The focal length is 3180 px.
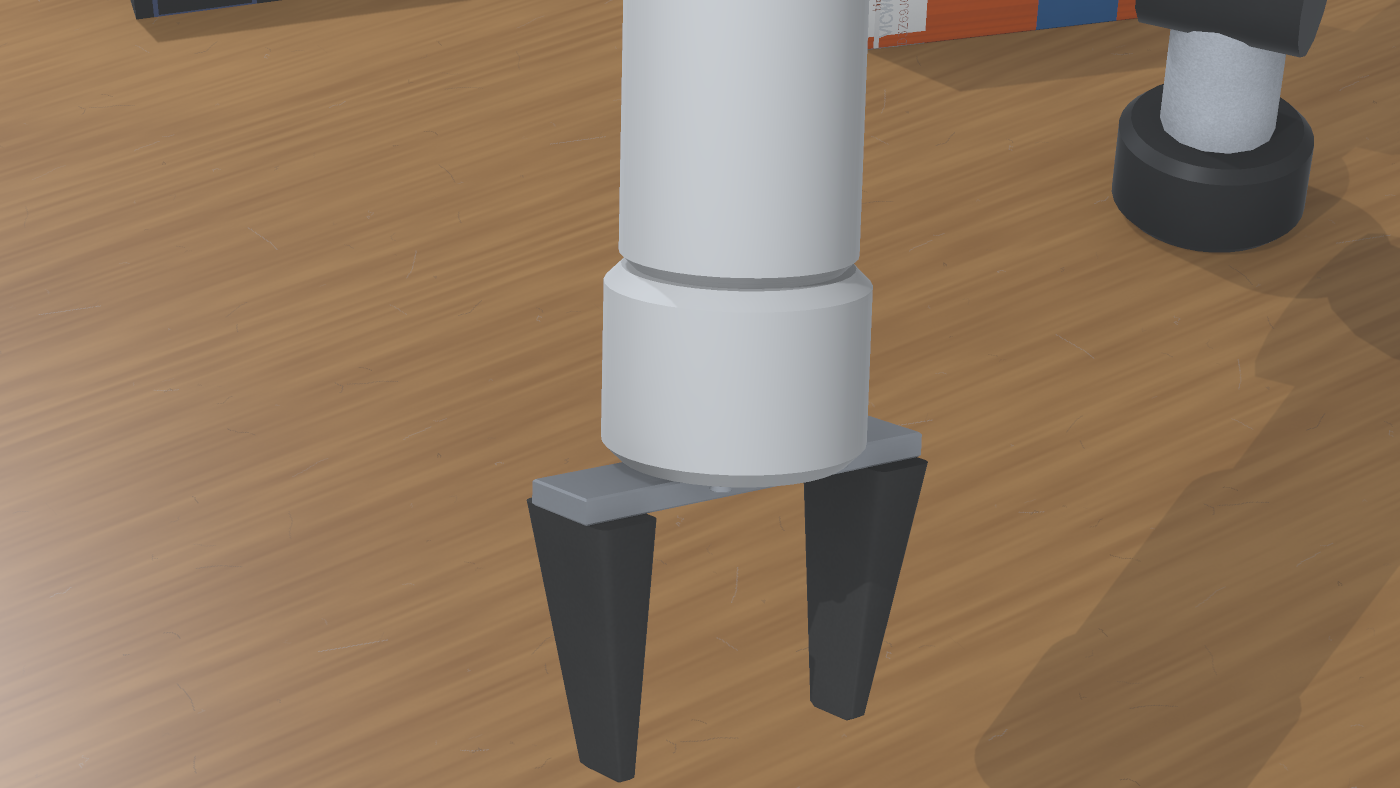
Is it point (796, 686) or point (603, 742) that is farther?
point (796, 686)

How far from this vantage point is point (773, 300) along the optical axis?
0.677 metres

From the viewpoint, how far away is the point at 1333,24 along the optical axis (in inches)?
49.29

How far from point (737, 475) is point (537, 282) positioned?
0.428m

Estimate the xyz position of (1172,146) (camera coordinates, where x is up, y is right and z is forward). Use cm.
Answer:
(8.7, 16.6, 111.4)

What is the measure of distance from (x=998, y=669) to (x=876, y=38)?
14.07 inches

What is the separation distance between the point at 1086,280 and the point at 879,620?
392 millimetres

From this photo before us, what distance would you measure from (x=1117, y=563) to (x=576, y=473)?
33.2 cm

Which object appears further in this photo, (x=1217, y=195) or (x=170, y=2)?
(x=170, y=2)

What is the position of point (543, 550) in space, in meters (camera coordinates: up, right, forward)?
(-0.034, -0.034, 0.696)

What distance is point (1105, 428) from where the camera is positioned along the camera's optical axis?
1042 mm

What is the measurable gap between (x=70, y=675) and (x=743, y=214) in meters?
0.352

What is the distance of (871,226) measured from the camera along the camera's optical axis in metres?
1.134

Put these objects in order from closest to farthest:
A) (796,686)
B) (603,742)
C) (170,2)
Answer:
1. (603,742)
2. (796,686)
3. (170,2)

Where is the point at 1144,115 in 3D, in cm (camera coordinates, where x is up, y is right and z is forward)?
(9.9, 15.8, 113.0)

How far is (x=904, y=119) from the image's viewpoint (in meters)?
1.191

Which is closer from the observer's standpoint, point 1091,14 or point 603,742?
point 603,742

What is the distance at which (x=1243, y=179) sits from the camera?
1.103 m

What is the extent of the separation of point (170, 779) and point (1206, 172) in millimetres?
426

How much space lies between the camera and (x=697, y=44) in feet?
2.184

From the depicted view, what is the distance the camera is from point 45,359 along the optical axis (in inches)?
41.86

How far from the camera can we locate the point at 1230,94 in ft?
3.598

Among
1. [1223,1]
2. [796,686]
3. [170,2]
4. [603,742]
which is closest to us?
[603,742]
